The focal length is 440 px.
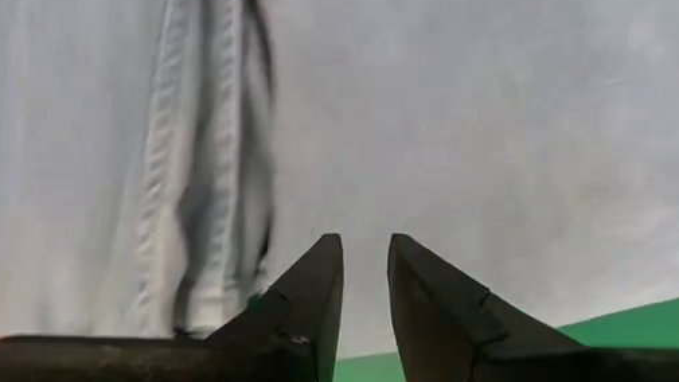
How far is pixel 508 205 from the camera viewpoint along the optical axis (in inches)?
7.26

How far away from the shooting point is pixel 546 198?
182 mm

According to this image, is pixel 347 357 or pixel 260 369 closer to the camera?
pixel 260 369

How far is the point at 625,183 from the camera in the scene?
177mm

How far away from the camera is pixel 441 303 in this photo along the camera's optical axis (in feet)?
0.239

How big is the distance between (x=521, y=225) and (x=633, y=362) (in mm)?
157

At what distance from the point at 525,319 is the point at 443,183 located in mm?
123

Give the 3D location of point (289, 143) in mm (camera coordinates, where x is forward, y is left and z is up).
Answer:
(187, 22, 21)

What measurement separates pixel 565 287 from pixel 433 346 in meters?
0.133

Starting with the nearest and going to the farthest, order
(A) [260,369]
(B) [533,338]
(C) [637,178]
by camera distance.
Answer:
(A) [260,369], (B) [533,338], (C) [637,178]

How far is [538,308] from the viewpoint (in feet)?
0.602

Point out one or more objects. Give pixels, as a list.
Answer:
- blue cloth (487, 112)

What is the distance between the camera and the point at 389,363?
0.194 meters

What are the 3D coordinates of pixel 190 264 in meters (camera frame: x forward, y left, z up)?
(0.178, 0.062, -0.030)

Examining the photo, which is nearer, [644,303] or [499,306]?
[499,306]

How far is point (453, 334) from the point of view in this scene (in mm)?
67

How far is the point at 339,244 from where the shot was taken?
0.104 m

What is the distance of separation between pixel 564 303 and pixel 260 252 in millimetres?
128
